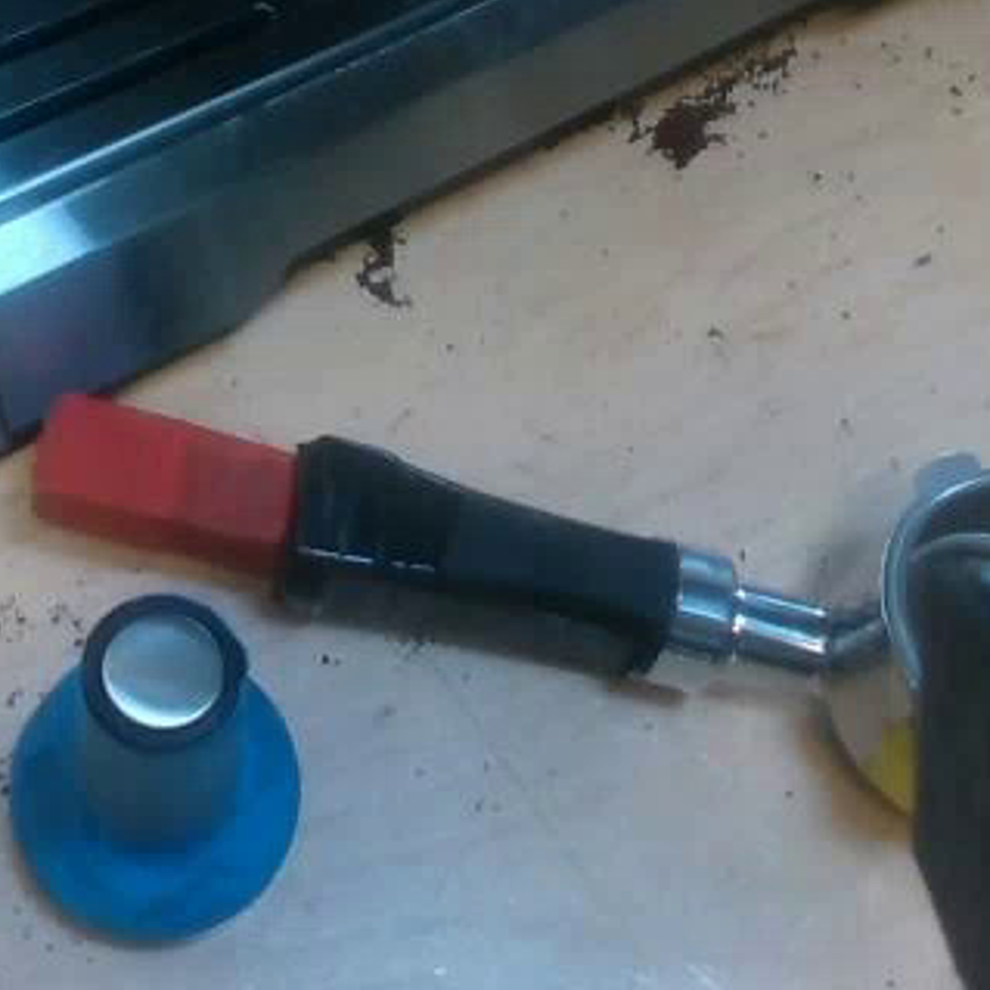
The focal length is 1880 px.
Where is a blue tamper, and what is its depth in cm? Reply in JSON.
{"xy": [156, 765], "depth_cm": 28.0}
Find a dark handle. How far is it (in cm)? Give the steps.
Location: (377, 522)
Opposite edges: (295, 518), (675, 597)
Size in the image = sqrt((675 - 295)**2 + (597 - 518)**2) = 388 px
Actual size ~ 7.0 cm
Distance = focal length * actual size / size in the image = 1880 * 7.0 / 388 = 33.9 cm
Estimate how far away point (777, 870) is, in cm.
34.1
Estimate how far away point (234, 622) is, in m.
0.36
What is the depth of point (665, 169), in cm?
42.2
